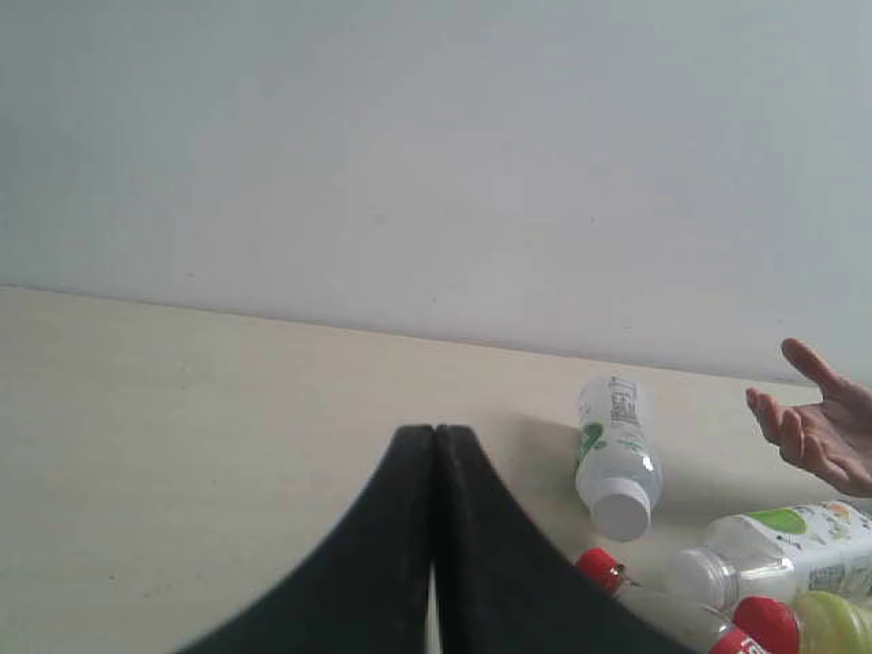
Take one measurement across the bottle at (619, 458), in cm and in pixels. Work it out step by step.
Physical size ≈ 5.5 cm
Opposite edges: (578, 458), (657, 458)
Size in pixels = 657 − 578 = 79 px
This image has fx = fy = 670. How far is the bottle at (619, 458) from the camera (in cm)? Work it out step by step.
Depth = focal length × physical size / size in pixels = 670 × 5.5 / 79 = 46.6 cm
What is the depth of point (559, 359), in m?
0.770
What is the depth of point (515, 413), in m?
0.627
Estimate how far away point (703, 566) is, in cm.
39.1
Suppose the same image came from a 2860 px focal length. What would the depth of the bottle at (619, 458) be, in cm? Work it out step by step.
Depth = focal length × physical size / size in pixels = 2860 × 5.5 / 79 = 199.1 cm
